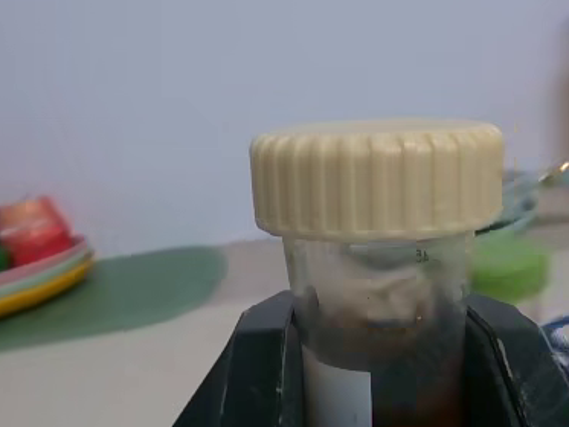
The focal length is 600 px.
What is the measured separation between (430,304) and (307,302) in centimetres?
1.6

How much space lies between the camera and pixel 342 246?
0.073 meters

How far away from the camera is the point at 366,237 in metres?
0.071

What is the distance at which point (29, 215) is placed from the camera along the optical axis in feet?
2.071

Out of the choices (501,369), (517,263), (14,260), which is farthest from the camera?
(14,260)

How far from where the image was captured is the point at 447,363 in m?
0.077

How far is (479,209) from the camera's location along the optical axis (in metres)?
0.072

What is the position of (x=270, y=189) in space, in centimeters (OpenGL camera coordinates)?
(-0.2, 0.3, -7.7)

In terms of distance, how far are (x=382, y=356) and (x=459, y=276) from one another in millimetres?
14

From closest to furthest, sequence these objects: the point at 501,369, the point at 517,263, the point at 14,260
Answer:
the point at 501,369 < the point at 517,263 < the point at 14,260

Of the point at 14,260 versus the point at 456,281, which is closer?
the point at 456,281

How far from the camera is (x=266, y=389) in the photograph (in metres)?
0.068

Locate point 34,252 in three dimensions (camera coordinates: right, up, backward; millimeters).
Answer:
(-248, -39, -614)

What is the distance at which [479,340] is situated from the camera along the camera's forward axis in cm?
7.4

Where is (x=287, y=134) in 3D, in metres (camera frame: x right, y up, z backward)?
(0.000, 0.010, -0.076)

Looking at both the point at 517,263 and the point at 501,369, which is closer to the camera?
the point at 501,369

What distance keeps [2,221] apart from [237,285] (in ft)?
0.873

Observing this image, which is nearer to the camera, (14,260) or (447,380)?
(447,380)

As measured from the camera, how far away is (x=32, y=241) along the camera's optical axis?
24.29 inches

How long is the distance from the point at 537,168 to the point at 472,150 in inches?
25.27

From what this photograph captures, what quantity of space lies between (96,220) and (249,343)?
63.8 cm

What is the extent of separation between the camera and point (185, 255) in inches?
26.22
